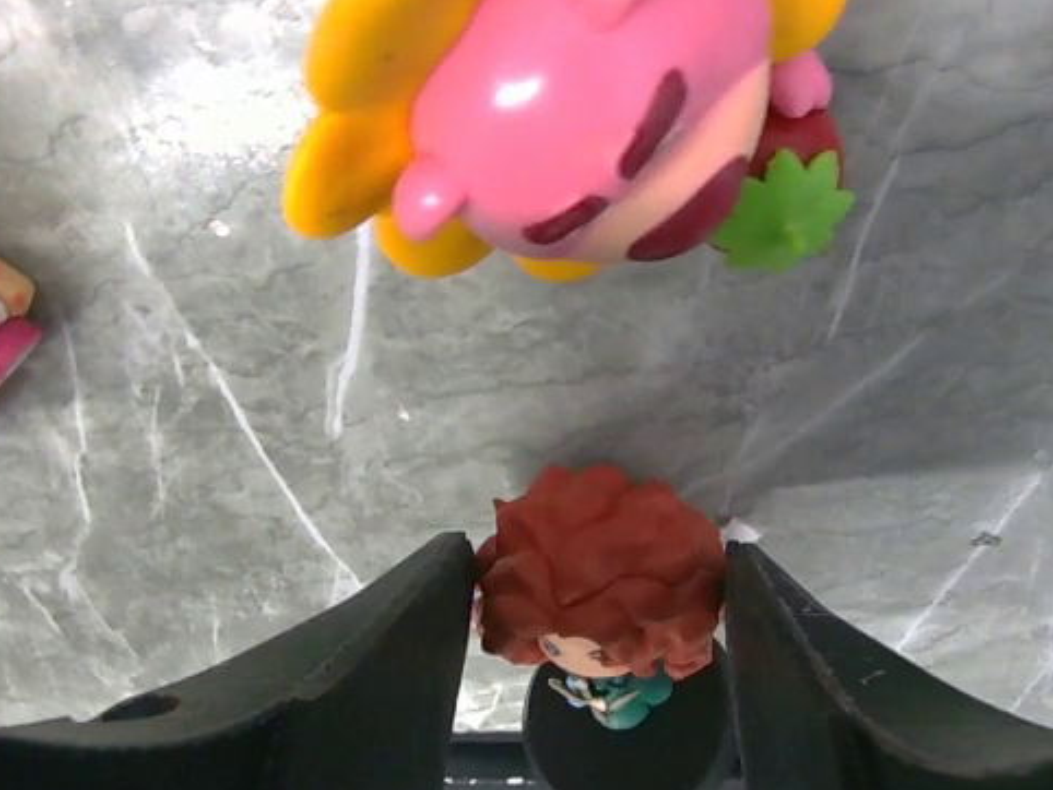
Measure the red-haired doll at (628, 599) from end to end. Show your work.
True size ≈ 4.2 cm
Opposite edges: (496, 516), (710, 651)
Size in pixels = √((710 - 496)² + (651 - 516)²) = 253 px
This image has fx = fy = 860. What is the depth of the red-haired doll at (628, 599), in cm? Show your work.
Distance = focal length · true size / size in pixels = 860 · 4.2 / 253 = 14.3 cm
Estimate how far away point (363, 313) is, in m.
0.145
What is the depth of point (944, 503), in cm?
16.4
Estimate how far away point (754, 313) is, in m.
0.140
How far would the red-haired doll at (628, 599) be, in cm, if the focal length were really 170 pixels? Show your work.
Distance = focal length · true size / size in pixels = 170 · 4.2 / 253 = 2.8 cm
